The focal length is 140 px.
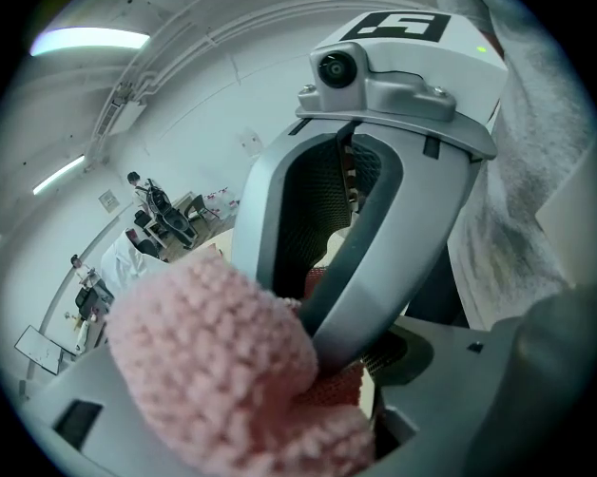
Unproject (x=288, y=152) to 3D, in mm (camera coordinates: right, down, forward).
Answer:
(-6, -50, 76)

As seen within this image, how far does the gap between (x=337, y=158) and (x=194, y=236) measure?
331.6 centimetres

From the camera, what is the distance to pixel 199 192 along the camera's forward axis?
2.787 meters

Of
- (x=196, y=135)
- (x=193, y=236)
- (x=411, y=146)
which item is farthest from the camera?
(x=193, y=236)

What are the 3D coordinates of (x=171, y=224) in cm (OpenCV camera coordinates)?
(-237.8, -27.2, 218.0)

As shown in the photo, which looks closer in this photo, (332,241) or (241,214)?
(241,214)

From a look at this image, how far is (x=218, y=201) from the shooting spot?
2678 millimetres

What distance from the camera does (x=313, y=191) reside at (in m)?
0.085

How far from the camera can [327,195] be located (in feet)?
0.307

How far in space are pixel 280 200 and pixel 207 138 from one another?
3.144 m

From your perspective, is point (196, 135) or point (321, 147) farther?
point (196, 135)

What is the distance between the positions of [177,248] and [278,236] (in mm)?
3764

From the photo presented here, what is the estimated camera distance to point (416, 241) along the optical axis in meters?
0.039

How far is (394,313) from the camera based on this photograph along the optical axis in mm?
37

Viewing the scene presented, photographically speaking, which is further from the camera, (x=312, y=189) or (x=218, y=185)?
(x=218, y=185)

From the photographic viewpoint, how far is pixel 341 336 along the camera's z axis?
4.0 centimetres

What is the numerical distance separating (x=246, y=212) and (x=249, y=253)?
24mm

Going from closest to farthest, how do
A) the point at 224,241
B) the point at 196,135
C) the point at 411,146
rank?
the point at 411,146 → the point at 224,241 → the point at 196,135

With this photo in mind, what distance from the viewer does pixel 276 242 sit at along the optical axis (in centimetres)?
6.0

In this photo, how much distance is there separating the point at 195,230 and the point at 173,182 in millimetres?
1334

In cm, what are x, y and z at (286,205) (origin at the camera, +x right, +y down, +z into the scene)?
(-0.6, -1.6, 6.9)

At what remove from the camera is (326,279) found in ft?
0.152

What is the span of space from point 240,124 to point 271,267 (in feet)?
9.373
